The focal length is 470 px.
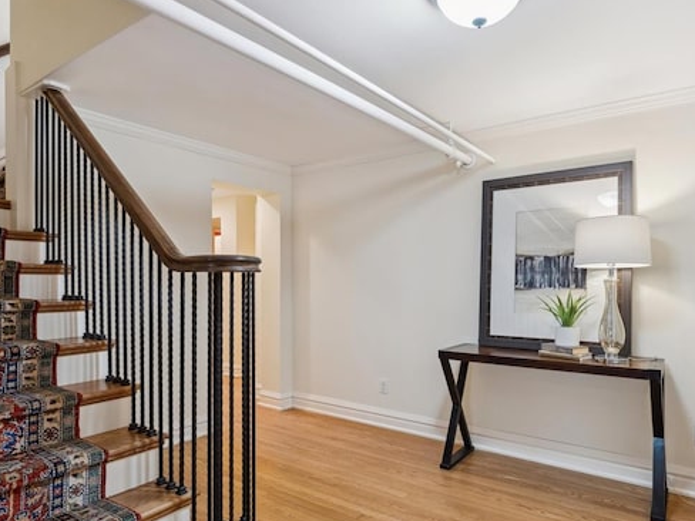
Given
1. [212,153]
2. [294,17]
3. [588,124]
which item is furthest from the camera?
[212,153]

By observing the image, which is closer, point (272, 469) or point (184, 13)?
point (184, 13)

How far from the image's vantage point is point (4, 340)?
209cm

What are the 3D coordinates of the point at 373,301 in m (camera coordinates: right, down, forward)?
(0.22, 0.34, 3.95)

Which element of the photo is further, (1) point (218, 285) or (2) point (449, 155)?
(2) point (449, 155)

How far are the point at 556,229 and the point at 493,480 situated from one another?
5.34 ft

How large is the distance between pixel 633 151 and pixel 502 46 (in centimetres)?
121

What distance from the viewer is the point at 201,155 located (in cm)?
373

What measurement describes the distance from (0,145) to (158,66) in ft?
8.28

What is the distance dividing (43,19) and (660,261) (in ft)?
12.1

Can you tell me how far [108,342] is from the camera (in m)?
2.17

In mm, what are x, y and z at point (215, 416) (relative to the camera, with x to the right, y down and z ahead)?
(-473, 562, 1688)

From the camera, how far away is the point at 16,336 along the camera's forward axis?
214 centimetres

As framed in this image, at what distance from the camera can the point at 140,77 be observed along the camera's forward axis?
2.54 m

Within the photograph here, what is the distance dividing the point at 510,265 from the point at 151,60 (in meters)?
2.47

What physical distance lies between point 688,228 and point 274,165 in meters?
3.16

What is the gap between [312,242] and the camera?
436 cm

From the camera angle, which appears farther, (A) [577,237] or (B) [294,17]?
(A) [577,237]

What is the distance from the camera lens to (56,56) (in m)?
2.46

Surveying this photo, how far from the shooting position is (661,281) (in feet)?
8.99

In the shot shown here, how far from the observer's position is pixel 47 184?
265 cm

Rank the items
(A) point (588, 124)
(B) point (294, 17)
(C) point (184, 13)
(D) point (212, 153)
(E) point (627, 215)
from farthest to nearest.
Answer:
(D) point (212, 153)
(A) point (588, 124)
(E) point (627, 215)
(B) point (294, 17)
(C) point (184, 13)

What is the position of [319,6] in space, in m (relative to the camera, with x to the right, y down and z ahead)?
(-0.11, -1.05, 1.99)
